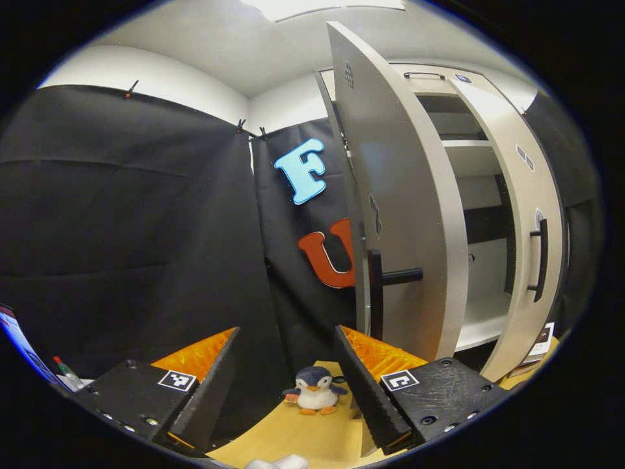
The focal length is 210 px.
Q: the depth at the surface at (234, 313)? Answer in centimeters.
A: 78.4 cm
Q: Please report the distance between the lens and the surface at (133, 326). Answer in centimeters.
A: 41.9 cm
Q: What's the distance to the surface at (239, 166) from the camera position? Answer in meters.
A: 0.933 m
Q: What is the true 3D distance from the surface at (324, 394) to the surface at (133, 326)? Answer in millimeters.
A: 654 mm
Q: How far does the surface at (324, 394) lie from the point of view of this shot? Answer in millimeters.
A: 447 mm
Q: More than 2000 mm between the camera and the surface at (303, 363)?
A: no
